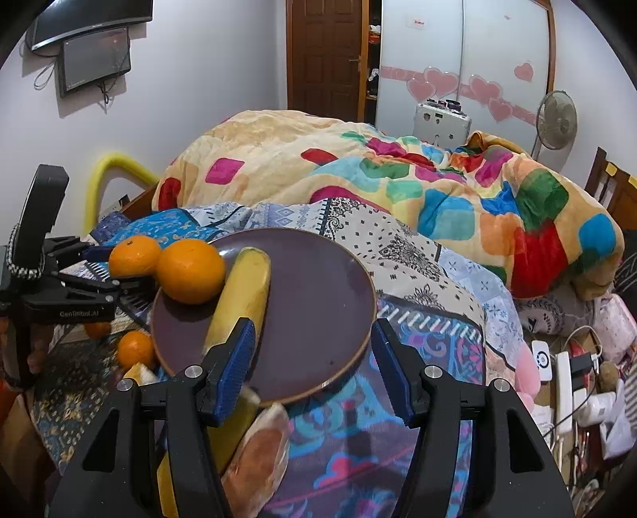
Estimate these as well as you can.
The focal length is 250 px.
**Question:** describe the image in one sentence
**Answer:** A black gripper with blue-padded fingers is over a bed where fruit sits on and around a dark round plate, with a colorful blanket, a brown door and a white wardrobe with pink hearts behind.

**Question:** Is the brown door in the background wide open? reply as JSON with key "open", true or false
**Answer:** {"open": false}

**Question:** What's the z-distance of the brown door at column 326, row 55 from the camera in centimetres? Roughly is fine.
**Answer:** 181 centimetres from the camera.

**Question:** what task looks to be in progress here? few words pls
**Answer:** moving fruit on or off a plate

